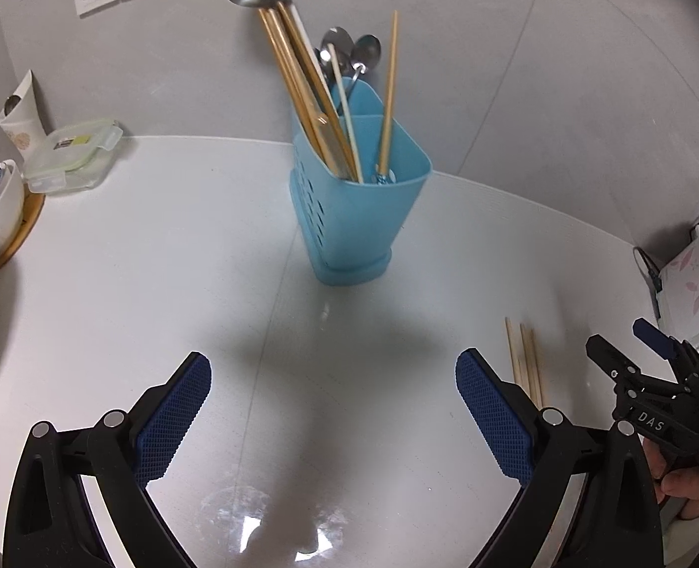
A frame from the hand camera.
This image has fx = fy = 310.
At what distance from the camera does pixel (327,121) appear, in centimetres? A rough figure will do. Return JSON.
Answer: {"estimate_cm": 22}
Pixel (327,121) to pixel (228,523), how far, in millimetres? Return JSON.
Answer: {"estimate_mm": 338}
